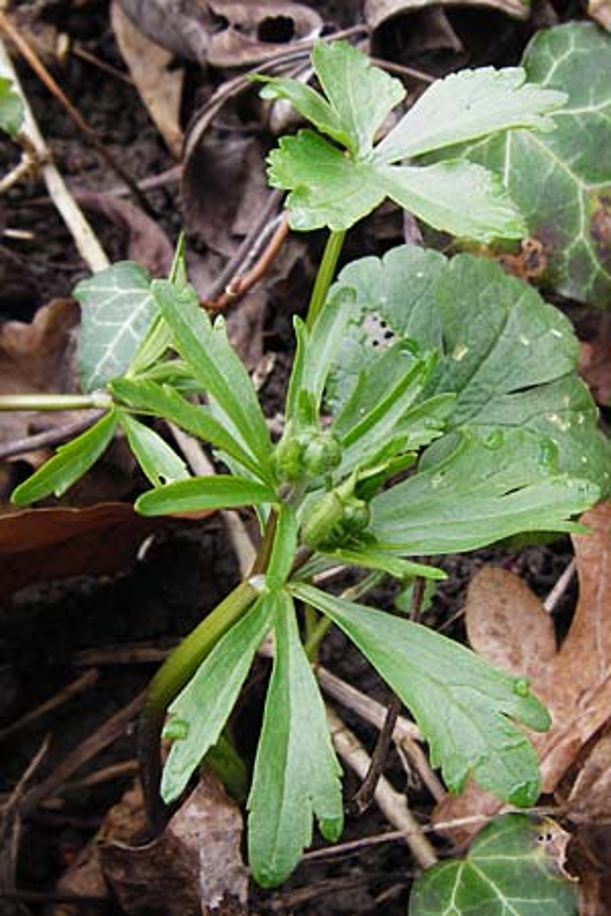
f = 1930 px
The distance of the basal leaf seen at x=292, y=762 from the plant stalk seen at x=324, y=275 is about 3.6 inches.
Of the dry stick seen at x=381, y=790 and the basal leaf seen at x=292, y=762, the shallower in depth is the basal leaf.
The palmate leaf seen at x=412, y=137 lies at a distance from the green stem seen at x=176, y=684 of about 4.0 inches.
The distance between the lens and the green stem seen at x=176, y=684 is 12.6 inches.
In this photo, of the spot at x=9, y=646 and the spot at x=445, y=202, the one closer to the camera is the spot at x=445, y=202.
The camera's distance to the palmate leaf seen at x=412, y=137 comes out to 13.2 inches.
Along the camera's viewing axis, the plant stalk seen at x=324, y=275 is 13.5 inches out.
